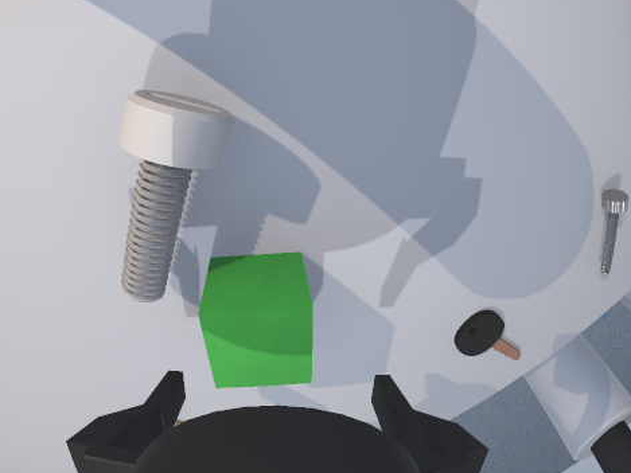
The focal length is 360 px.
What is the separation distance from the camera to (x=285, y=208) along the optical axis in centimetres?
12.4

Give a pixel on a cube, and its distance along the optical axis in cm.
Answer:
[257,320], 10.2 cm

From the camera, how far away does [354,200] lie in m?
0.126

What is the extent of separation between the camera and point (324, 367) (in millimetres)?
161

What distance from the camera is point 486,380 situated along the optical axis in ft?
0.616

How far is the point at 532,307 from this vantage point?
6.51 inches

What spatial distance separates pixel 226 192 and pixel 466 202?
0.089 m

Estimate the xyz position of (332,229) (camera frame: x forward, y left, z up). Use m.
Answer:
(0.130, -0.006, 0.003)

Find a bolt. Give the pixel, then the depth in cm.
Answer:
[164,184], 9.1 cm

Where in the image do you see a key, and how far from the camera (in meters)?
(483, 335), 0.163 meters

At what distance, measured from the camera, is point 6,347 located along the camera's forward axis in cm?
13.3

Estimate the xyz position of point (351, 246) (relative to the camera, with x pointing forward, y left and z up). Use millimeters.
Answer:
(134, -13, -4)

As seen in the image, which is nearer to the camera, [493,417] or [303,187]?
[303,187]

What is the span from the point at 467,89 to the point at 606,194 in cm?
9.5

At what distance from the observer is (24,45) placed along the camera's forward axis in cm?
8.2

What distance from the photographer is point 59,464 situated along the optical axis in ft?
0.611

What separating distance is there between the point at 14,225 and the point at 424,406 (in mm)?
225

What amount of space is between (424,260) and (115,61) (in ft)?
0.435
